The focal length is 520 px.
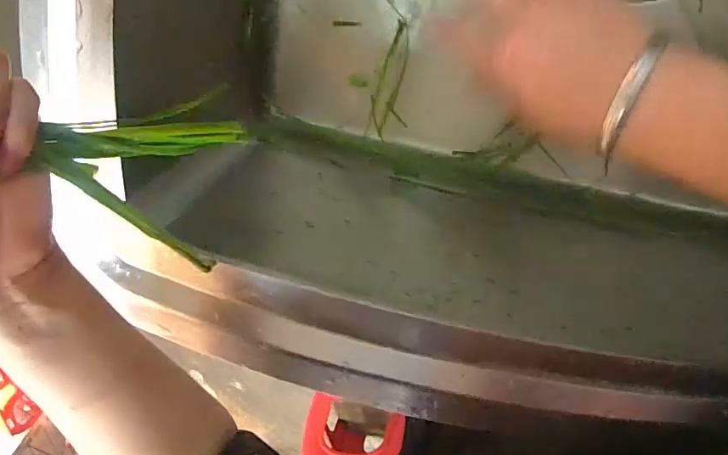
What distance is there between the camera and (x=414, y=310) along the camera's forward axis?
251 millimetres

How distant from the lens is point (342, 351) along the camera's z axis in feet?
0.884

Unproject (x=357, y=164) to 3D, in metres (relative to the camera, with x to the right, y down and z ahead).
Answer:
(-0.005, -0.045, 0.368)

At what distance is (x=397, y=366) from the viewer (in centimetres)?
26.3

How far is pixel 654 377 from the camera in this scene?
22.4 cm

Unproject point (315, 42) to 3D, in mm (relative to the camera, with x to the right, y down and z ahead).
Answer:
(-40, -138, 376)

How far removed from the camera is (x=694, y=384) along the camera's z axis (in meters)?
0.220

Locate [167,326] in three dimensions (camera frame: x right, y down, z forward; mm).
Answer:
(-123, 62, 303)

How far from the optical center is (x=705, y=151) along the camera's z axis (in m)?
0.166

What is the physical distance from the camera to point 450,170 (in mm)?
357

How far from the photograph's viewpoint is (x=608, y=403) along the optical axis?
238 millimetres

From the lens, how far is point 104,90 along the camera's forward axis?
0.791ft
